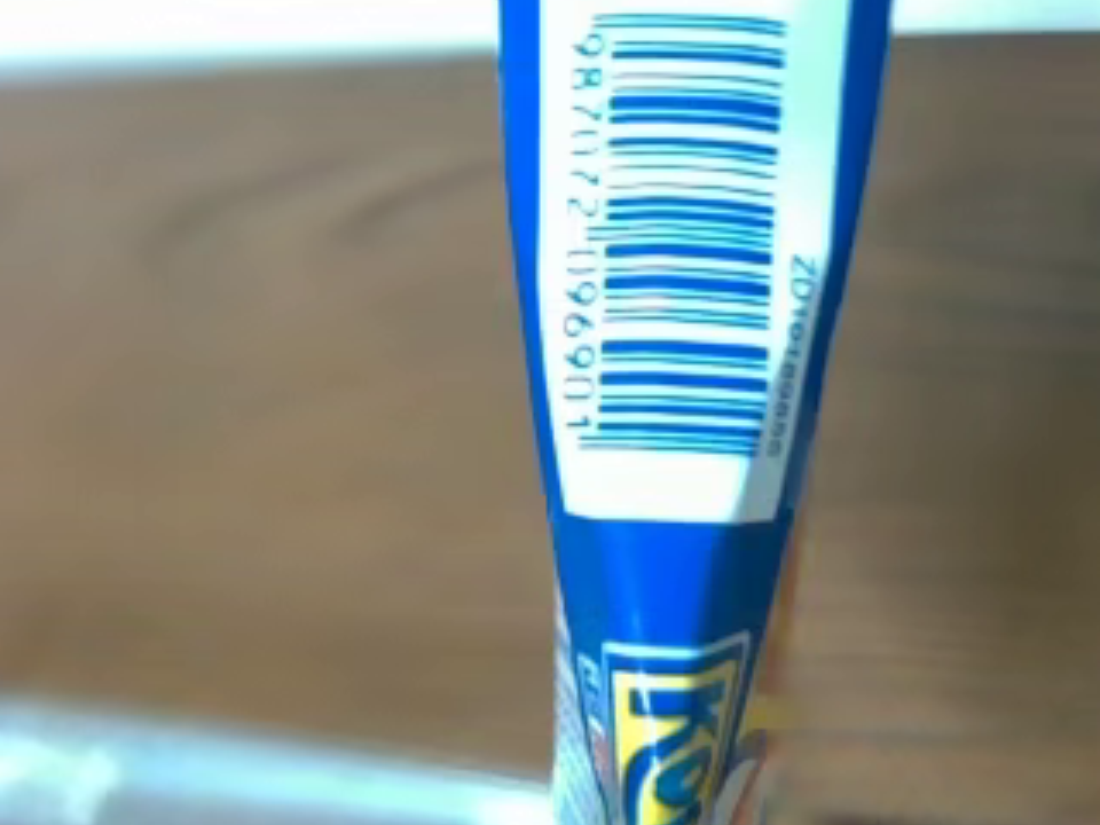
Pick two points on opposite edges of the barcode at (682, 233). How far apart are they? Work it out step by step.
Physical size ≈ 1.3 cm
Edge pixels: (589, 230), (774, 236)
Apparent size = √((774 - 589)² + (236 - 230)²) = 185 px
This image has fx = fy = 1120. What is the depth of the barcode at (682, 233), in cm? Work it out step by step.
Distance from the camera = focal length × physical size / apparent size = 1120 × 1.3 / 185 = 7.9 cm
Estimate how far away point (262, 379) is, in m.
0.475
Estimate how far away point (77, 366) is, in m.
0.493
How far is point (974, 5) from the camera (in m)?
0.447
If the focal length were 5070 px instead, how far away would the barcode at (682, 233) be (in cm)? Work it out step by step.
Distance from the camera = focal length × physical size / apparent size = 5070 × 1.3 / 185 = 35.6 cm
